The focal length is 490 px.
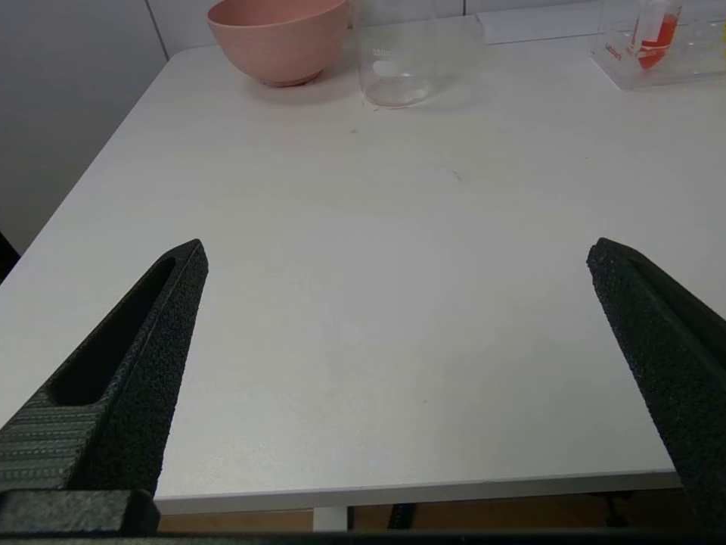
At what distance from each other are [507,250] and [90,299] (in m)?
0.269

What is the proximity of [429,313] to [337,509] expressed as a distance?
0.366 feet

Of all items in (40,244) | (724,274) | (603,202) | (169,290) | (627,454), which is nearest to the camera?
(169,290)

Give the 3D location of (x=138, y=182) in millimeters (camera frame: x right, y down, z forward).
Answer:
(-189, -76, 407)

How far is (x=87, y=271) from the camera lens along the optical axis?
33.5cm

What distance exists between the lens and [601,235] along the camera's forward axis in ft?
0.993

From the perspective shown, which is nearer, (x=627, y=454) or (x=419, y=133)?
(x=627, y=454)

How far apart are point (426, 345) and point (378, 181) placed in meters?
0.154

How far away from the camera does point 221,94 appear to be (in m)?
0.505

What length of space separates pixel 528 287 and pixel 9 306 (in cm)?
33.2

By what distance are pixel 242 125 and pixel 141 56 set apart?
1.073 ft

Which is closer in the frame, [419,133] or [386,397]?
[386,397]

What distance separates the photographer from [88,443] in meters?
0.067

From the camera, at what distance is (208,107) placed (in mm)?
486

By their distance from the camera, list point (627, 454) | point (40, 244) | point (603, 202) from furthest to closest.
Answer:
point (40, 244)
point (603, 202)
point (627, 454)

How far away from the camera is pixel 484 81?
45.7 cm

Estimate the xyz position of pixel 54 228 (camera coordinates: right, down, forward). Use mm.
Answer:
(-239, -34, 374)

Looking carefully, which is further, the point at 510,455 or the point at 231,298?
the point at 231,298

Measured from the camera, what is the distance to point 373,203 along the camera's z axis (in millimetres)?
351

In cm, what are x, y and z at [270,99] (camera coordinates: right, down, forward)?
(-9.3, -17.3, 48.7)

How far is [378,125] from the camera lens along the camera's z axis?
1.391 ft

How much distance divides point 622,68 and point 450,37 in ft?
0.610

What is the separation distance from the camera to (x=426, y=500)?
0.708ft
